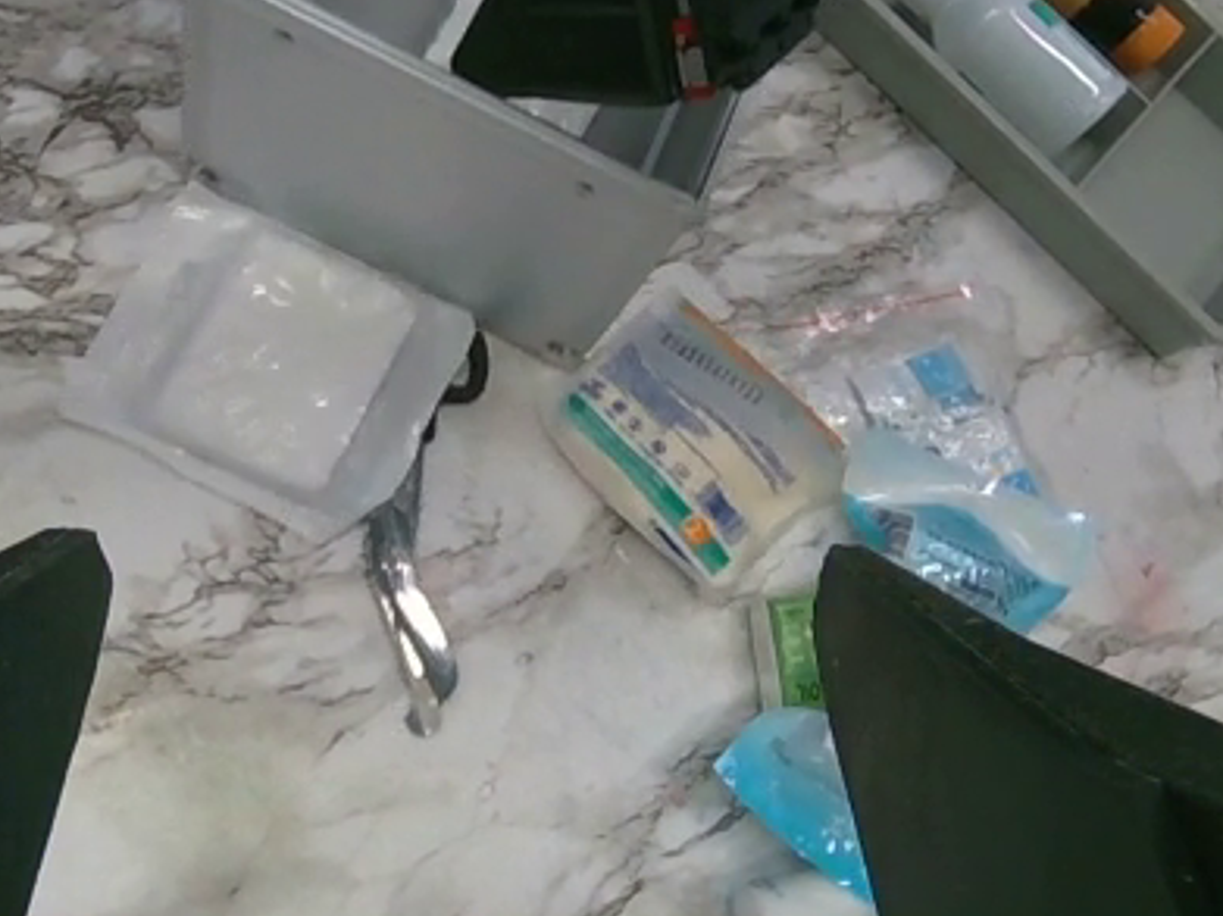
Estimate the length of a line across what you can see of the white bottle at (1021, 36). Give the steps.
Real size ≈ 4.3 cm
Edge pixels: (973, 87), (1049, 8)
Size in the image = √((1049 − 973)² + (87 − 8)²) = 110 px
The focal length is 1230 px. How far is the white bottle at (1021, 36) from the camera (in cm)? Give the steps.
Distance from the camera = focal length × real size / size in the image = 1230 × 4.3 / 110 = 48.1 cm
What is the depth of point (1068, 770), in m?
0.082
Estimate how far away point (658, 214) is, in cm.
33.7
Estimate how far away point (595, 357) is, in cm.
44.9
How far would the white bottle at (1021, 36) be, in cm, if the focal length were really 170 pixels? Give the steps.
Distance from the camera = focal length × real size / size in the image = 170 × 4.3 / 110 = 6.6 cm
